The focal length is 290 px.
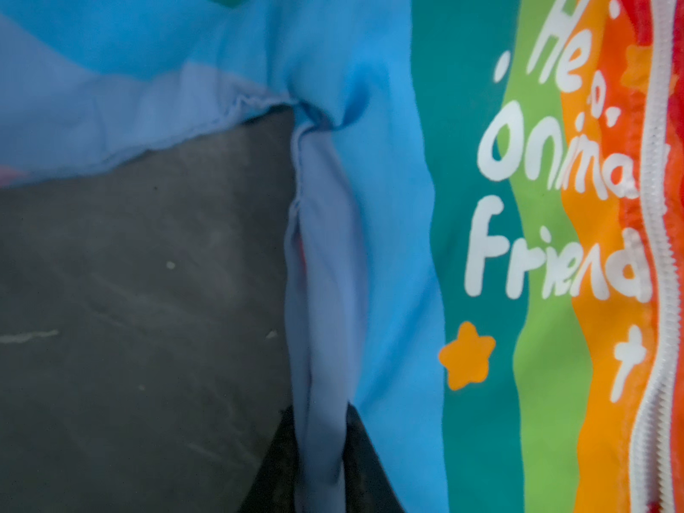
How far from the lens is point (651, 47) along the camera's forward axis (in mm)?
143

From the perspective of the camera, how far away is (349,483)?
0.232 feet

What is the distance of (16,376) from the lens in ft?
0.220

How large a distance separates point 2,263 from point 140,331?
0.114ft

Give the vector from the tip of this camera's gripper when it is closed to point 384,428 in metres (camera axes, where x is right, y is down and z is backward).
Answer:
(0.019, 0.003, -0.002)

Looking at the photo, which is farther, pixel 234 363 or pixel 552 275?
pixel 552 275

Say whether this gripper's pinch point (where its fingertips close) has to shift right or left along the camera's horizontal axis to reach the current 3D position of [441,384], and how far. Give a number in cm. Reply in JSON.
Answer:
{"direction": "right", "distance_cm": 4.1}

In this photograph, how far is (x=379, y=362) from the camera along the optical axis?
0.317 feet

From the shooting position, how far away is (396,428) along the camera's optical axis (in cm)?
9.9

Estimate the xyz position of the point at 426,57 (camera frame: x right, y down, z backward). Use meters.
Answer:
(0.028, -0.063, -0.099)

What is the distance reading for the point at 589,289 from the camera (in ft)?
0.447

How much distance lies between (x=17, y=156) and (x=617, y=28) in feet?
0.744

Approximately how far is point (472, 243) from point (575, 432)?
0.309 ft

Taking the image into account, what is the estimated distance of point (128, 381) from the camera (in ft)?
0.247

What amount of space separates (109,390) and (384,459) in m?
0.086

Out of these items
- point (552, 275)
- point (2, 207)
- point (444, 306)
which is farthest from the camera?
point (552, 275)

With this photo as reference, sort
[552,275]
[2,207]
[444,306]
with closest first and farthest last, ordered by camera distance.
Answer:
[2,207], [444,306], [552,275]

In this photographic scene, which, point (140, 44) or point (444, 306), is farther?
point (444, 306)

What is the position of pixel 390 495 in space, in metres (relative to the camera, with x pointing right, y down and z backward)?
(0.010, 0.048, -0.062)

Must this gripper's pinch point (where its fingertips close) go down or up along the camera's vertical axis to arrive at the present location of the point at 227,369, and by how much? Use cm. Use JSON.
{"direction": "up", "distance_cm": 1.9}

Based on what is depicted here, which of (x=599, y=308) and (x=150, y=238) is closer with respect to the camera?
(x=150, y=238)

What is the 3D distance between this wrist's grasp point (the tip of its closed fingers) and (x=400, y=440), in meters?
0.027

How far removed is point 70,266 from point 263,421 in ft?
0.219

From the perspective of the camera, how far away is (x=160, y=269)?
77 millimetres

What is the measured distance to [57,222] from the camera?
6.9 cm

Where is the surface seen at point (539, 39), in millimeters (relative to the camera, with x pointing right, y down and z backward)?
(79, -81, -120)

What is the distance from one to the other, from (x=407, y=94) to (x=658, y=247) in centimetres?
14.6
